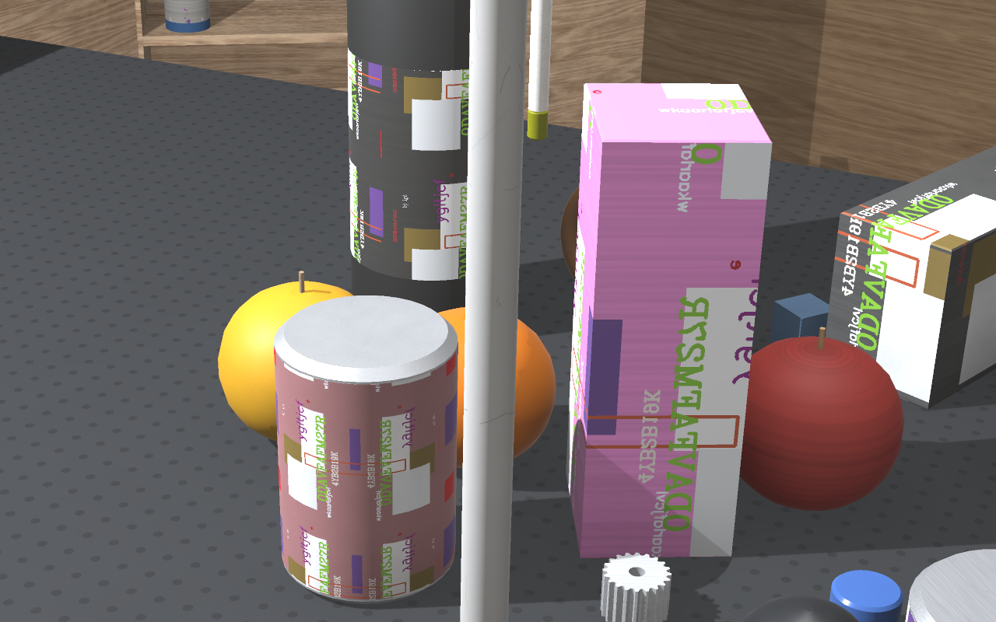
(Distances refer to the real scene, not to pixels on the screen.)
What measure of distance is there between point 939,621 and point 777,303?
11.90 inches

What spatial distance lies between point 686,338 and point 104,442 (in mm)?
298

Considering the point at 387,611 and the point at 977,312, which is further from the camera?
the point at 977,312

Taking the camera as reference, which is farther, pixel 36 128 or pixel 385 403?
pixel 36 128

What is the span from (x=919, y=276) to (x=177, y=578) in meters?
0.389

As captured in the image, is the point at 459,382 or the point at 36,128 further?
the point at 36,128

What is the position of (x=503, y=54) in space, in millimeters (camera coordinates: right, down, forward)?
(1, -71, 468)

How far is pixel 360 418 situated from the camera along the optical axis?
0.655 m

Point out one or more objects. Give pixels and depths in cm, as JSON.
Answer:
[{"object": "gear", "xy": [635, 589], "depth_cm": 67.7}]

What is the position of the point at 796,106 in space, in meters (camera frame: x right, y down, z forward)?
(0.618, -0.425, 3.498)

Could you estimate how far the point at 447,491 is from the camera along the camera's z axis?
695 mm

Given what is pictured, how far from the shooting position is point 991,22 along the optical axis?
3186 millimetres

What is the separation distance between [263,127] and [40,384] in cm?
40.1

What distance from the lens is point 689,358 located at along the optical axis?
2.266 ft

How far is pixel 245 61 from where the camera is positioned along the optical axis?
283.2 centimetres

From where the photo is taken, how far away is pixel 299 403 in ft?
2.173

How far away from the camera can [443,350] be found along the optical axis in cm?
66.8

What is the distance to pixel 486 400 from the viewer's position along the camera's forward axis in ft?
1.692
